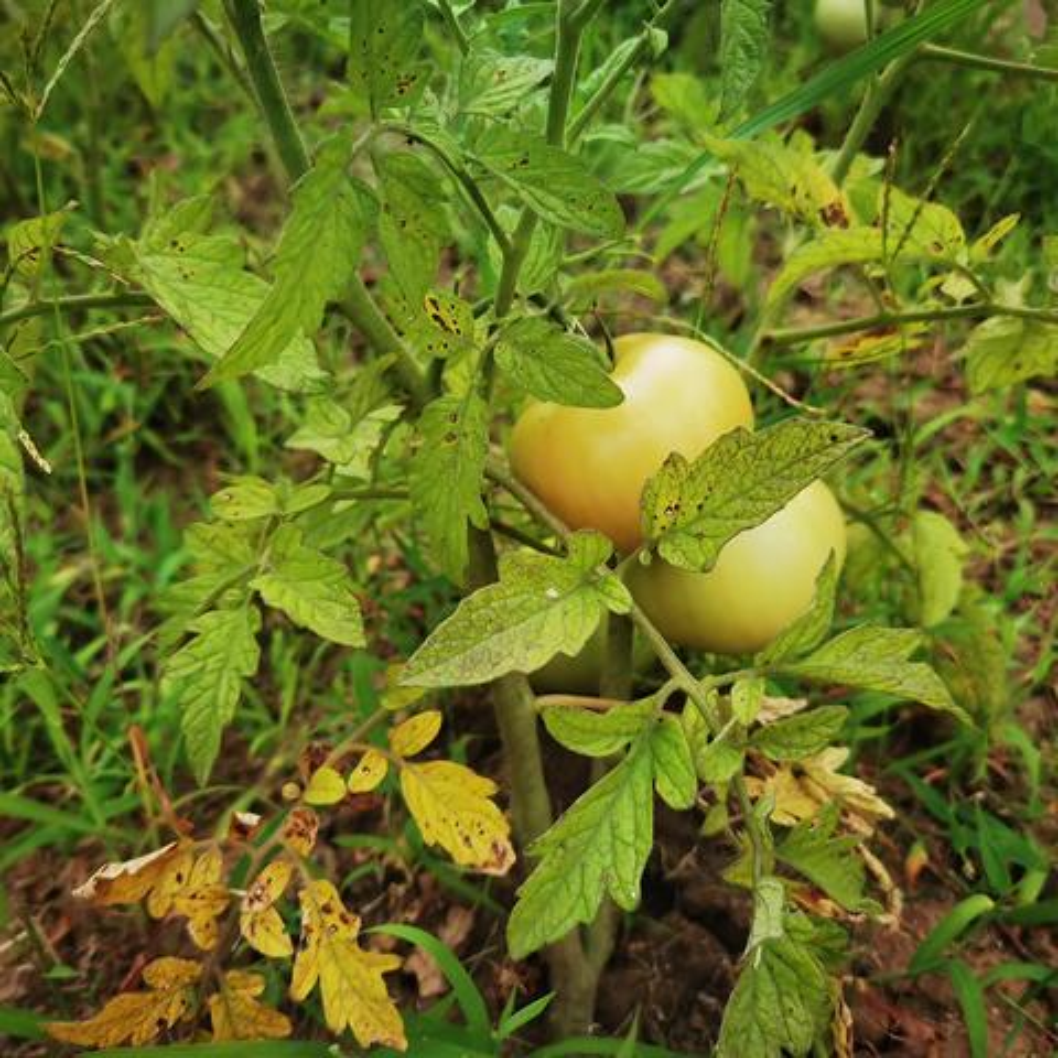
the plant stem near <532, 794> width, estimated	1.0 cm.
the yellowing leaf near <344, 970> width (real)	3.0 cm.
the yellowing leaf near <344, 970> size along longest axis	5.1 cm.
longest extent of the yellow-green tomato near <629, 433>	6.7 cm.
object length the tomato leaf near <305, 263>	5.8 cm.
